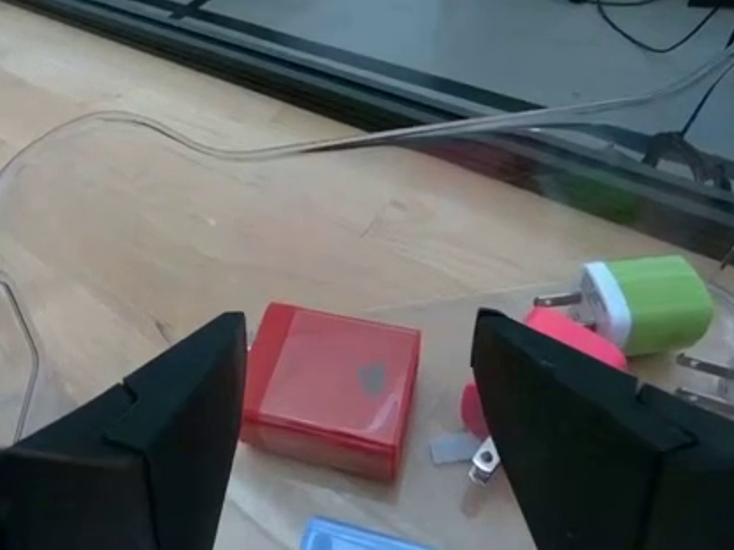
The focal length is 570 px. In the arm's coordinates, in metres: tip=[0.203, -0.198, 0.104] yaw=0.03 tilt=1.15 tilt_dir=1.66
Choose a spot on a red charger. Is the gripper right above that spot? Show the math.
Red charger: pixel (332, 362)
Going straight down, the gripper lands at: (382, 518)
Gap right in the picture ≈ -0.011 m
Gap up in the picture ≈ 0.038 m
Picture right, in the arm's axes = (cos(yaw), sin(yaw)) = (cos(0.03), sin(0.03)) = (1.000, 0.030)
Picture up, in the arm's axes = (-sin(yaw), cos(yaw)) = (-0.030, 1.000)
Move = gap right * picture right + gap up * picture up = -0.011 * (1.000, 0.030) + 0.038 * (-0.030, 1.000) = (-0.012, 0.038) m
Goal = tip + move = (0.203, -0.198) + (-0.012, 0.038) = (0.191, -0.160) m
Length of the move = sqrt((-0.012)^2 + 0.038^2) = 0.040 m
Lined up (within 0.02 m)? 0.040 >= 0.02, so no
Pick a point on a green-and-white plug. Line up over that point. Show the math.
Green-and-white plug: pixel (641, 301)
Going straight down, the gripper lands at: (382, 518)
Gap right in the picture ≈ 0.088 m
Gap up in the picture ≈ 0.048 m
Picture right, in the arm's axes = (cos(yaw), sin(yaw)) = (cos(0.03), sin(0.03)) = (1.000, 0.030)
Picture up, in the arm's axes = (-sin(yaw), cos(yaw)) = (-0.030, 1.000)
Move = gap right * picture right + gap up * picture up = 0.088 * (1.000, 0.030) + 0.048 * (-0.030, 1.000) = (0.087, 0.051) m
Goal = tip + move = (0.203, -0.198) + (0.087, 0.051) = (0.290, -0.147) m
Length of the move = sqrt(0.087^2 + 0.051^2) = 0.101 m
Lined up before moving (within 0.02 m)? 0.101 >= 0.02, so no
